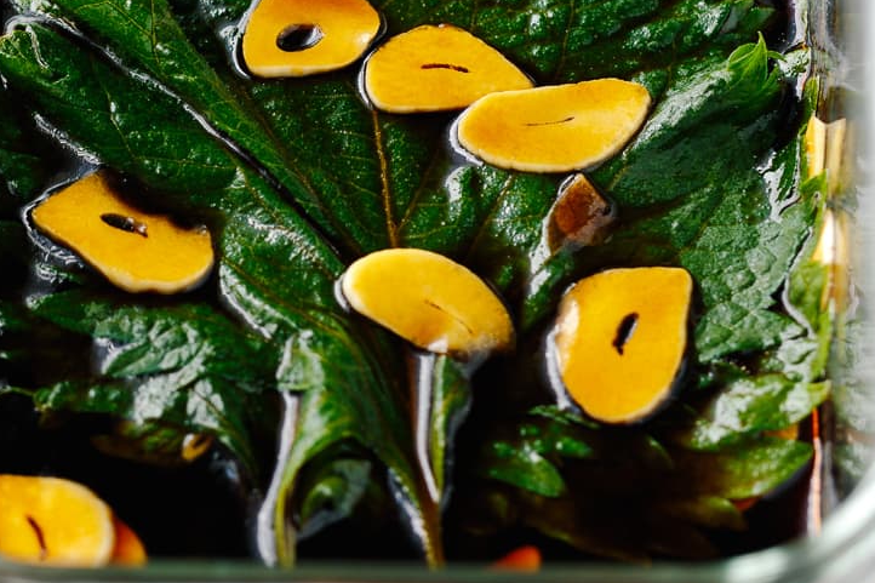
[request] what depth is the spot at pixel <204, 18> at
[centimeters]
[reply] The spot at pixel <204, 18> sits about 41.5 cm away.
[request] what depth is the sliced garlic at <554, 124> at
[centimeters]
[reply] The sliced garlic at <554, 124> sits about 40.6 cm away.
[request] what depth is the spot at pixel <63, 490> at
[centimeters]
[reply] The spot at pixel <63, 490> sits about 38.2 cm away.
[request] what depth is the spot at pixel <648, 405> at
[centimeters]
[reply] The spot at pixel <648, 405> sits about 39.0 cm away.
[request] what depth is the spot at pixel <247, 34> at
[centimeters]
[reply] The spot at pixel <247, 34> sits about 41.4 cm away.
